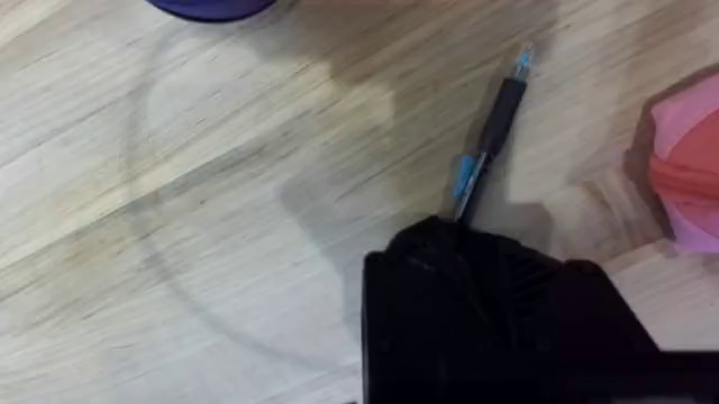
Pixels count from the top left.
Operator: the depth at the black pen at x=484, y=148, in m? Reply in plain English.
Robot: The estimated depth of the black pen at x=484, y=148 from the camera is 0.192 metres.
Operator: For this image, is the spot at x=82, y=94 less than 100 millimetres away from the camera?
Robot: no
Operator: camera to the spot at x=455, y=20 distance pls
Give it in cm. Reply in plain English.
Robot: Measured from the camera, the spot at x=455, y=20 is 18.3 centimetres away.
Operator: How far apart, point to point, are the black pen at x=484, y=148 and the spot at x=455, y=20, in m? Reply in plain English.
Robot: In the real scene, the black pen at x=484, y=148 and the spot at x=455, y=20 are separated by 0.059 metres, point to point.
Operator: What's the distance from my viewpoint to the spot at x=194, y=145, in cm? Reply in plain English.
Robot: The camera is separated from the spot at x=194, y=145 by 20.3 centimetres.
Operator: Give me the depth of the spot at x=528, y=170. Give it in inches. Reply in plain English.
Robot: From the viewpoint of this photo, the spot at x=528, y=170 is 7.9 inches away.
